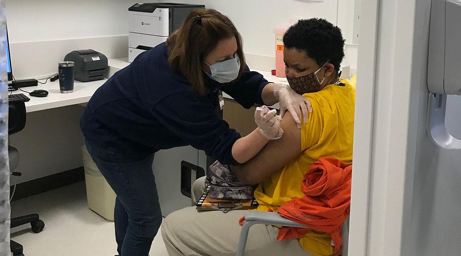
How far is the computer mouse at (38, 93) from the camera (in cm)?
257.0
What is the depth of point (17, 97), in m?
2.451
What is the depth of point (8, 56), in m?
2.693
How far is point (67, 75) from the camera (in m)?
2.641
